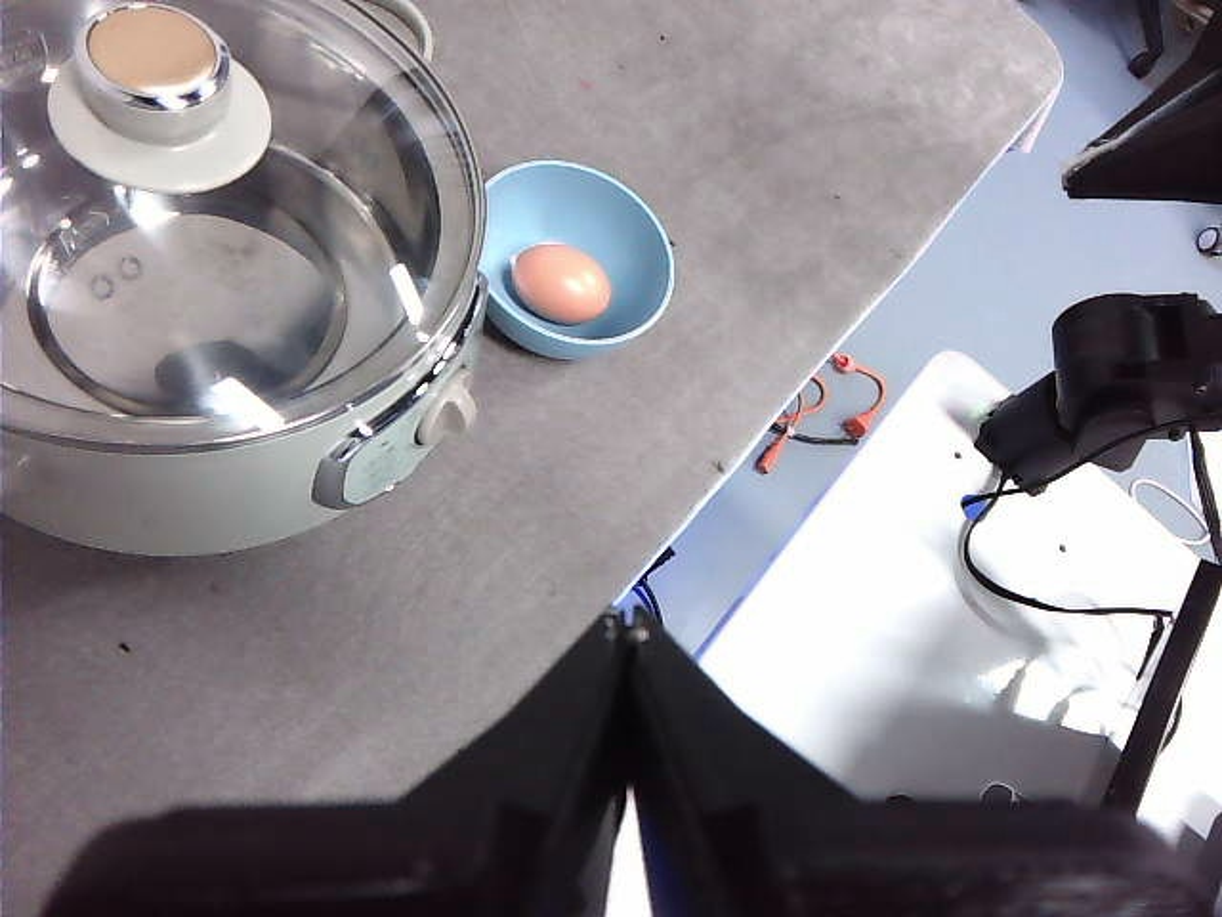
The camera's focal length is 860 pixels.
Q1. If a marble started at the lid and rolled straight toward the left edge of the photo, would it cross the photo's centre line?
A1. no

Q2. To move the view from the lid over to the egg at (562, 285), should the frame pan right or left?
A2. right

